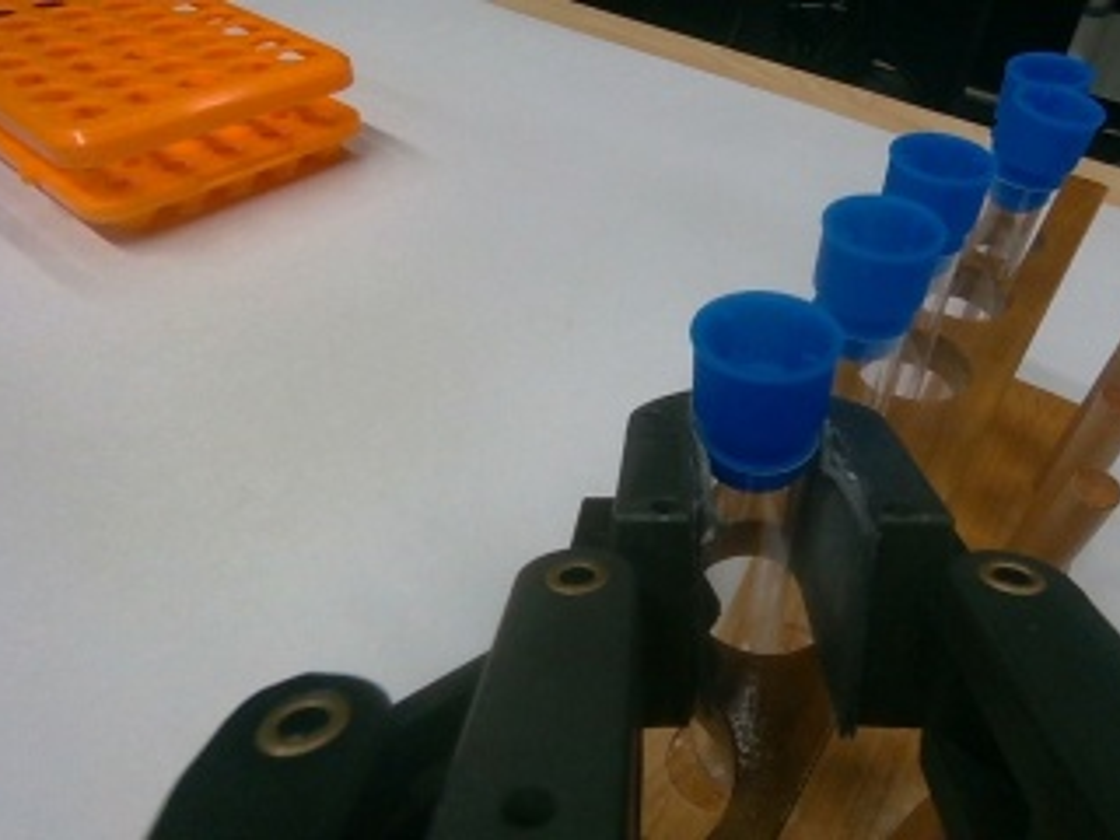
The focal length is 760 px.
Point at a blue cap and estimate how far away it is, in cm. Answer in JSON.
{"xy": [764, 337], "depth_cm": 8.0}
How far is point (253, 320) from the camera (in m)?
0.277
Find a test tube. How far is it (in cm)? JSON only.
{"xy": [880, 229], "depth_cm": 8.5}
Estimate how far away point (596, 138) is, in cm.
39.7
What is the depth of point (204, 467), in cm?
22.6
